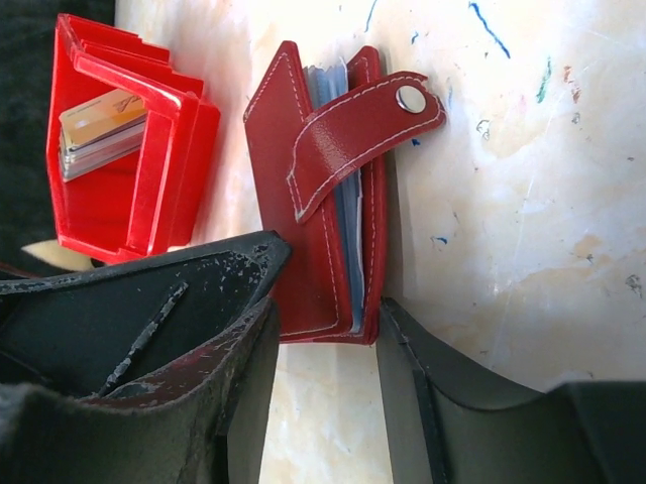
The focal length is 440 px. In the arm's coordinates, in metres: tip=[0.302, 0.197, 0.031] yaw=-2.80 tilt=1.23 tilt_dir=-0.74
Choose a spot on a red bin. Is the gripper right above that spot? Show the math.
Red bin: at (170, 161)
Where the gripper would land: (328, 304)
Gap right in the image ≈ -0.129 m
Gap up in the image ≈ 0.078 m
Image right, in the arm's axes = (cos(yaw), sin(yaw)) = (cos(-2.80), sin(-2.80)) = (-0.942, -0.335)
Image up, in the arm's axes = (-sin(yaw), cos(yaw)) = (0.335, -0.942)
Move = gap right · image right + gap up · image up = -0.129 · (-0.942, -0.335) + 0.078 · (0.335, -0.942) = (0.148, -0.030) m
Goal = tip + move = (0.302, 0.197) + (0.148, -0.030) = (0.450, 0.167) m
Distance to move = √(0.148² + (-0.030)²) = 0.151 m
Lined up (within 0.02 m)? 0.151 ≥ 0.02, so no
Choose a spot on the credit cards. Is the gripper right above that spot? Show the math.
Credit cards: at (99, 131)
Where the gripper would land: (328, 304)
Gap right in the image ≈ -0.196 m
Gap up in the image ≈ 0.110 m
Image right, in the arm's axes = (cos(yaw), sin(yaw)) = (cos(-2.80), sin(-2.80)) = (-0.942, -0.335)
Image up, in the arm's axes = (-sin(yaw), cos(yaw)) = (0.335, -0.942)
Move = gap right · image right + gap up · image up = -0.196 · (-0.942, -0.335) + 0.110 · (0.335, -0.942) = (0.221, -0.038) m
Goal = tip + move = (0.302, 0.197) + (0.221, -0.038) = (0.523, 0.159) m
Distance to move = √(0.221² + (-0.038)²) = 0.224 m
Lined up (within 0.02 m)? 0.224 ≥ 0.02, so no
